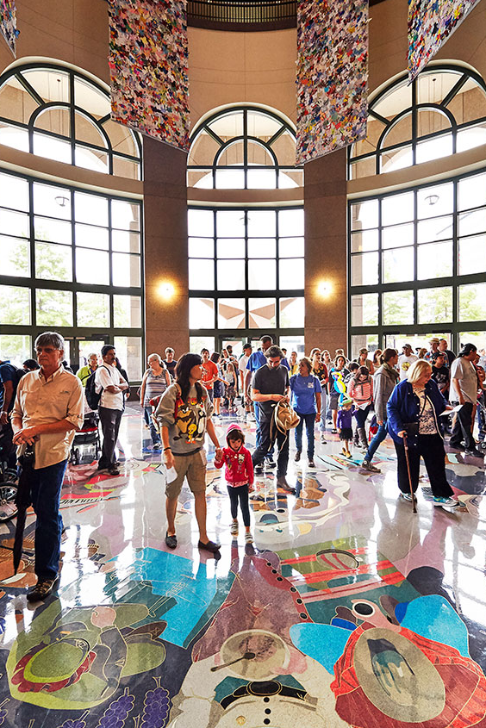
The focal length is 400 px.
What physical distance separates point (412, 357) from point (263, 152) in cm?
1004

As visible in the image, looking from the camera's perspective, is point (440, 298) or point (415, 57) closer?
point (415, 57)

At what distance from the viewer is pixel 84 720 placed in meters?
1.91

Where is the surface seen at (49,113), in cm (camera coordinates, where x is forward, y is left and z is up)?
(1244, 609, 790)

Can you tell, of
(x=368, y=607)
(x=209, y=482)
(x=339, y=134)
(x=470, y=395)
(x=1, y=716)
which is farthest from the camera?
(x=339, y=134)

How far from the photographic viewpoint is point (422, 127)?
1304 centimetres

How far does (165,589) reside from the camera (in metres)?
2.91

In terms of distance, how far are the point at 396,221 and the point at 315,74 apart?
5.29 metres

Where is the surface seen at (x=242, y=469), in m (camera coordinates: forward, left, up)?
(3.65, 0.00, -0.97)

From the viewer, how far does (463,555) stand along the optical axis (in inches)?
130

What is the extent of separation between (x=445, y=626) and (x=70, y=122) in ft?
51.1

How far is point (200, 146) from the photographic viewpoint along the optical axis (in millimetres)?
14794

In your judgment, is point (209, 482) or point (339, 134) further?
point (339, 134)

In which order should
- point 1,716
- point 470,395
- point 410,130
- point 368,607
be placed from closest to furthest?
point 1,716 → point 368,607 → point 470,395 → point 410,130

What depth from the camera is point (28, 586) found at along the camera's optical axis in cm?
299

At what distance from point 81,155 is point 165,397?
13.0 m

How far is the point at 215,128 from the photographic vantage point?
14.9 metres

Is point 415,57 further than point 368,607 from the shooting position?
Yes

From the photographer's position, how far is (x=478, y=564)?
124 inches

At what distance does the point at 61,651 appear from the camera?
233 centimetres

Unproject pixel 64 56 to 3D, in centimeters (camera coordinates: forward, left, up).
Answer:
(1211, 549, 945)

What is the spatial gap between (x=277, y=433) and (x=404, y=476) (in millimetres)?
1565

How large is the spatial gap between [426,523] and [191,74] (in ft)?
52.2
